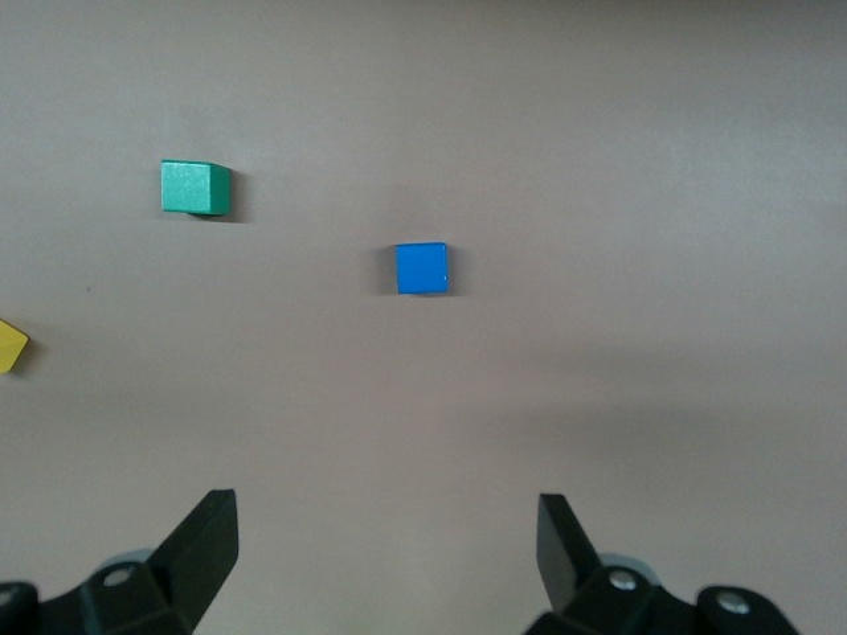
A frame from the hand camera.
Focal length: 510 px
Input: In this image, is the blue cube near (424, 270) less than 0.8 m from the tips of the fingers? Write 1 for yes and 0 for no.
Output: 1
